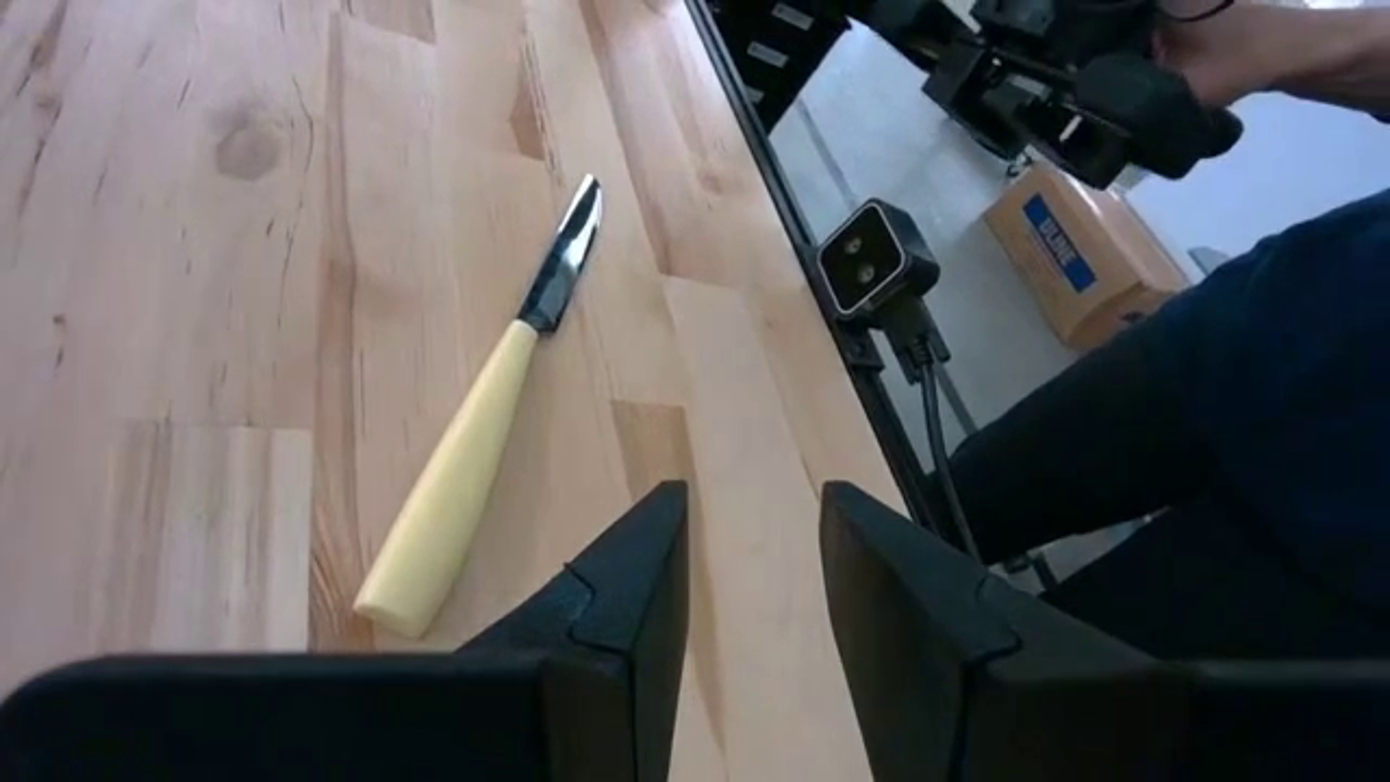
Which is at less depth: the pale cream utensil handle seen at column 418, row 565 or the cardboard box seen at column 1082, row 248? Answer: The pale cream utensil handle
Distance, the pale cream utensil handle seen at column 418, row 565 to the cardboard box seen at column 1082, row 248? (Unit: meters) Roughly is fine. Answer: 2.8 metres
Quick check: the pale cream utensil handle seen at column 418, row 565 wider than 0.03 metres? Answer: No
